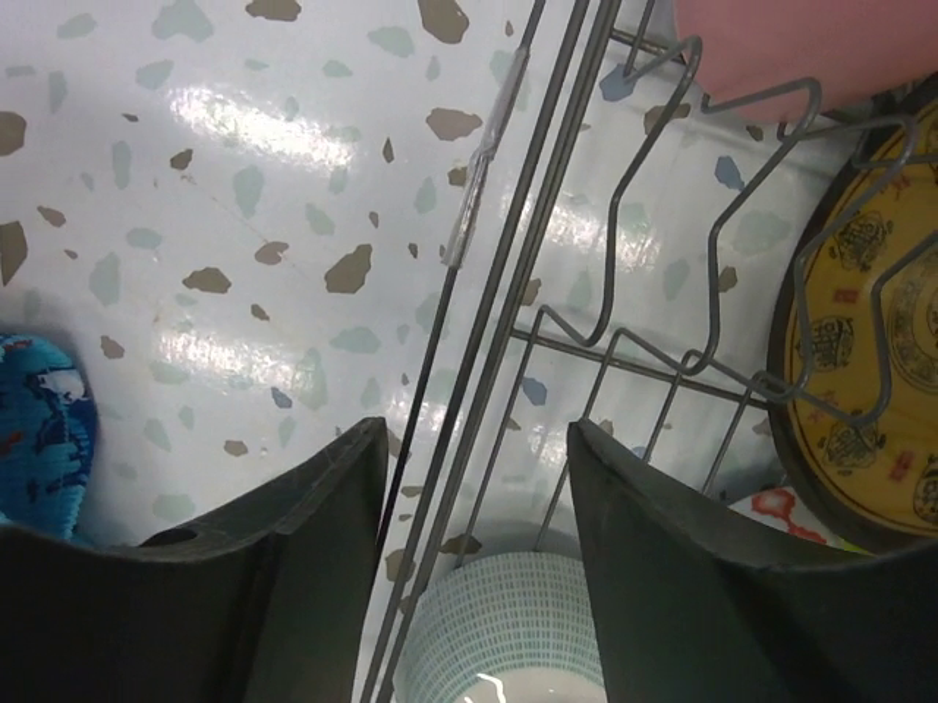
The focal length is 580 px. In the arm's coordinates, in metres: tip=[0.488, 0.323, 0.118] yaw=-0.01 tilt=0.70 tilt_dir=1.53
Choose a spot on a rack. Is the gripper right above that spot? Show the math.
Rack: at (759, 388)
Going straight down, the gripper lands at: (472, 360)
Gap right in the image ≈ 0.111 m
Gap up in the image ≈ -0.007 m
Image right, in the arm's axes = (cos(yaw), sin(yaw)) = (cos(-0.01), sin(-0.01)) = (1.000, -0.010)
Image up, in the arm's axes = (-sin(yaw), cos(yaw)) = (0.010, 1.000)
Move = gap right × image right + gap up × image up = 0.111 × (1.000, -0.010) + (-0.007) × (0.010, 1.000) = (0.111, -0.008) m
New position = tip + move = (0.488, 0.323) + (0.111, -0.008) = (0.599, 0.315) m
Distance to move = √(0.111² + (-0.008)²) = 0.111 m
Lined up (within 0.02 m)? 0.111 ≥ 0.02, so no
